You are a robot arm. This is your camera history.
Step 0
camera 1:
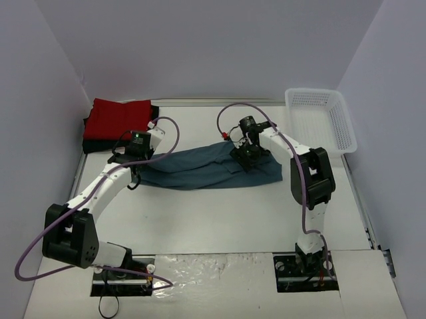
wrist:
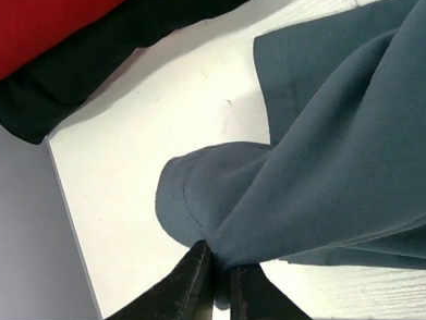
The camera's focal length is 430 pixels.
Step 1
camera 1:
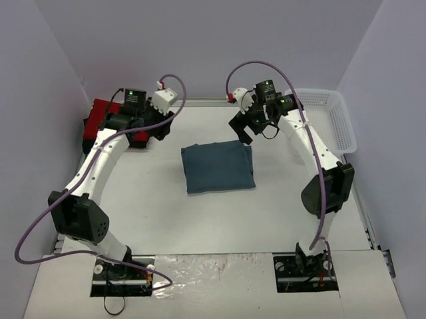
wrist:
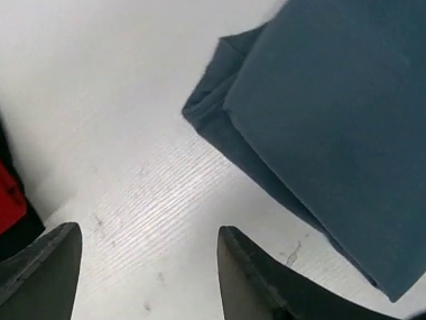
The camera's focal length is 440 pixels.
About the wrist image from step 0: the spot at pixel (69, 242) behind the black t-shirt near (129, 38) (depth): 17.8 cm.
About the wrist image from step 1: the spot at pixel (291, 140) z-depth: 33.4 cm.
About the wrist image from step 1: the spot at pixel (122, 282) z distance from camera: 37.6 cm.
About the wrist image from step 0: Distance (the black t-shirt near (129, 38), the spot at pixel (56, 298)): 28.2 cm.
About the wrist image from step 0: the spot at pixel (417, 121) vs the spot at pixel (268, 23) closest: The spot at pixel (417, 121).
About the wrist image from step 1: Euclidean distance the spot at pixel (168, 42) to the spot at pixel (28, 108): 13.9 cm.
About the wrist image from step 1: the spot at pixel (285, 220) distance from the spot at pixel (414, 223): 9.6 cm.
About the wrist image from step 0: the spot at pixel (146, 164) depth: 33.4 cm.
